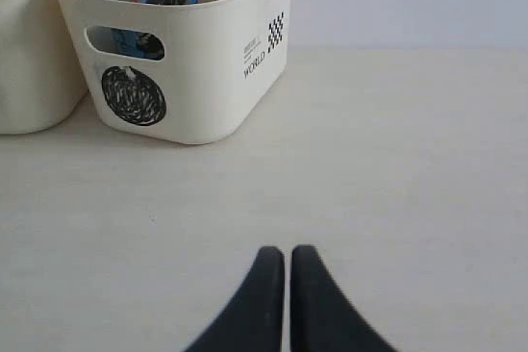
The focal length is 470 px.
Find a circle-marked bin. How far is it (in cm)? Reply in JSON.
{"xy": [191, 97], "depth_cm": 42.9}
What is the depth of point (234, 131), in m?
0.486
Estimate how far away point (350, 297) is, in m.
0.323
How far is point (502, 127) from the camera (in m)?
0.499
